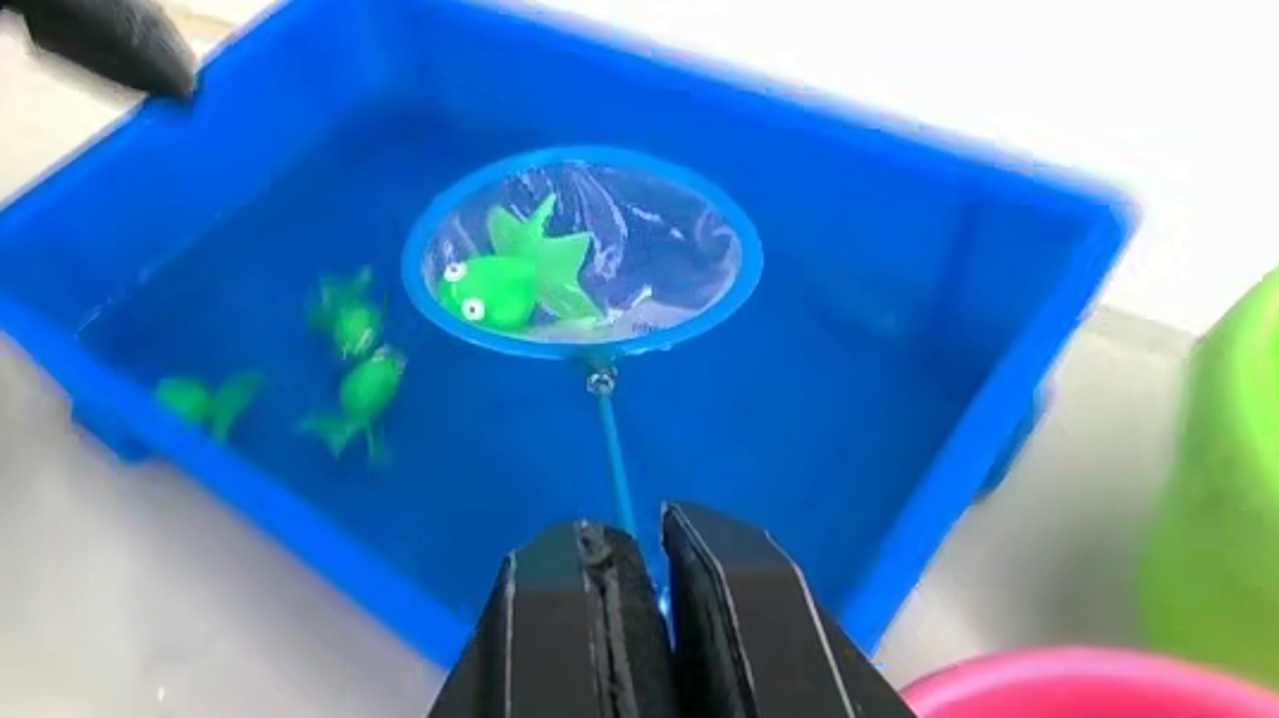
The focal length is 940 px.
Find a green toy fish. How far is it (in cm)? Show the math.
Location: (492, 292)
Opposite edges: (441, 279), (585, 254)
Apparent span = √((585 − 441)² + (279 − 254)²) = 146 px
Actual span ≈ 3.5 cm
Depth = focal length × actual span ÷ apparent span = 940 × 3.5 ÷ 146 = 22.5 cm
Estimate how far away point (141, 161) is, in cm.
32.7
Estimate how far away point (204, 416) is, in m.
0.313
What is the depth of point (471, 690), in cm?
6.6
